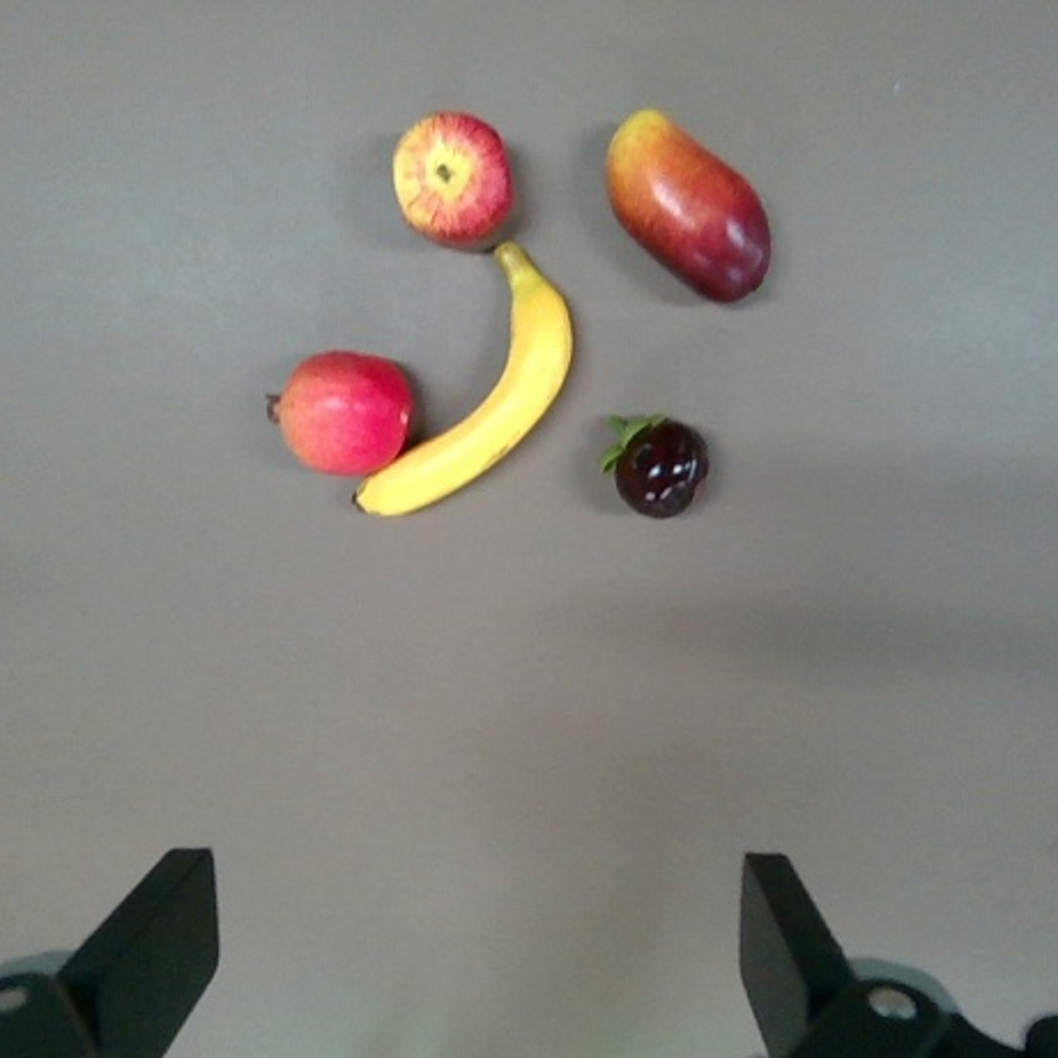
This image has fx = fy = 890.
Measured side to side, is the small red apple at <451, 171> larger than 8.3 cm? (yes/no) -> No.
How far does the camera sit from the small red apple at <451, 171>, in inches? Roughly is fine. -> Approx. 19 in.
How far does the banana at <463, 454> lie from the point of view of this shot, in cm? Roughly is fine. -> Approx. 55 cm.
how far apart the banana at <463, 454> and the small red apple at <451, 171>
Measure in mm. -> Approx. 162 mm.
